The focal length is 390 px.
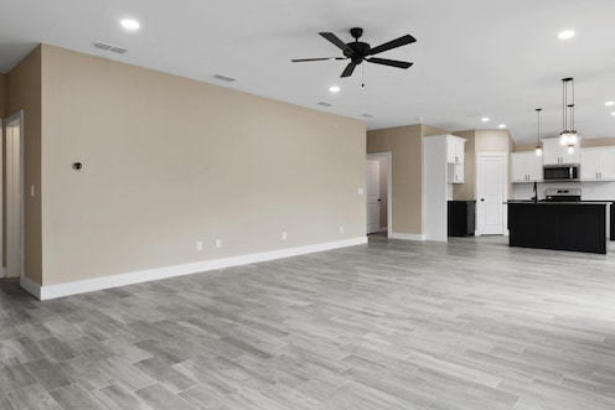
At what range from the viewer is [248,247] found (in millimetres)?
6527

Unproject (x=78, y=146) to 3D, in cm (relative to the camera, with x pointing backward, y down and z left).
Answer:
(-476, -69, 266)

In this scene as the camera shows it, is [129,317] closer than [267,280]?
Yes

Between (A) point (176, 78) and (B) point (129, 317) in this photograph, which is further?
(A) point (176, 78)

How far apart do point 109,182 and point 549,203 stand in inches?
294

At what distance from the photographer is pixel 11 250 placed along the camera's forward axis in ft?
19.0

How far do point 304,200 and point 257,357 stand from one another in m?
4.75

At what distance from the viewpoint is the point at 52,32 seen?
416 centimetres

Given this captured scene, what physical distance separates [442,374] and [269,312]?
1838mm

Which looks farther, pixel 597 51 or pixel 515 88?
pixel 515 88

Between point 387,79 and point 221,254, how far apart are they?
12.0ft

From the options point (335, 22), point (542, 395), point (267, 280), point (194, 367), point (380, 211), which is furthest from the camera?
point (380, 211)

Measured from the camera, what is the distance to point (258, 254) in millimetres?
6642

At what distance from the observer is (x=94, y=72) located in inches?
191

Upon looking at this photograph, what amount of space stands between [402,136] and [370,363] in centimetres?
750

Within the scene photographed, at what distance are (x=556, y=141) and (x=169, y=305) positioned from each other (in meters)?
10.0

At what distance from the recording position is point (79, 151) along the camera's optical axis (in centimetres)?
477

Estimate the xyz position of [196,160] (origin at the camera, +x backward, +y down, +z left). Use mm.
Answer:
(-5810, -661, 1601)

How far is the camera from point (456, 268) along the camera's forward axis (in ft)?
18.9

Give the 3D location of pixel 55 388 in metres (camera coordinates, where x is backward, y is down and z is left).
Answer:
(-2.52, 1.11, 1.51)

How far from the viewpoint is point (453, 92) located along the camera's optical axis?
6.16m

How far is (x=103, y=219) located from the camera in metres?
4.96

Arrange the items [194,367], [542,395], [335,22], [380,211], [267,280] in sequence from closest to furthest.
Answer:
1. [542,395]
2. [194,367]
3. [335,22]
4. [267,280]
5. [380,211]
